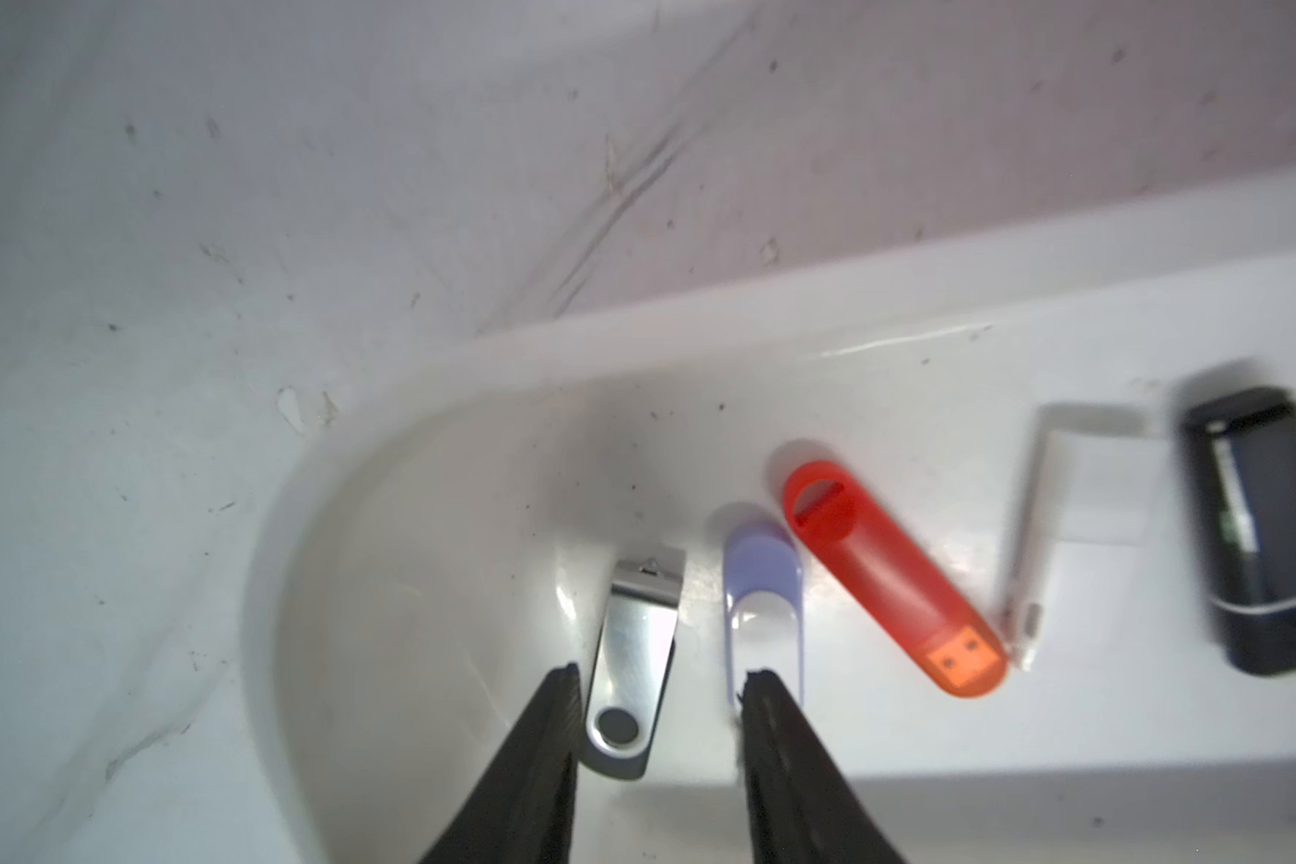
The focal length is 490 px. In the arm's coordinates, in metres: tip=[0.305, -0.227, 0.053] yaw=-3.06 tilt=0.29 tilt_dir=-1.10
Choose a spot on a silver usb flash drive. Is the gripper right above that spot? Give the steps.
Silver usb flash drive: at (635, 655)
Going straight down, the gripper lands at: (683, 612)
Gap right in the picture ≈ -0.012 m
Gap up in the picture ≈ -0.010 m
Picture right, in the arm's axes = (cos(yaw), sin(yaw)) = (cos(-3.06), sin(-3.06)) = (-0.997, -0.082)
Picture up, in the arm's axes = (-sin(yaw), cos(yaw)) = (0.082, -0.997)
Move = gap right * picture right + gap up * picture up = -0.012 * (-0.997, -0.082) + (-0.010) * (0.082, -0.997) = (0.011, 0.011) m
New position = tip + move = (0.305, -0.227) + (0.011, 0.011) = (0.316, -0.216) m
Length of the move = sqrt(0.011^2 + 0.011^2) = 0.016 m
Lined up (within 0.02 m)? 0.016 < 0.02, so yes
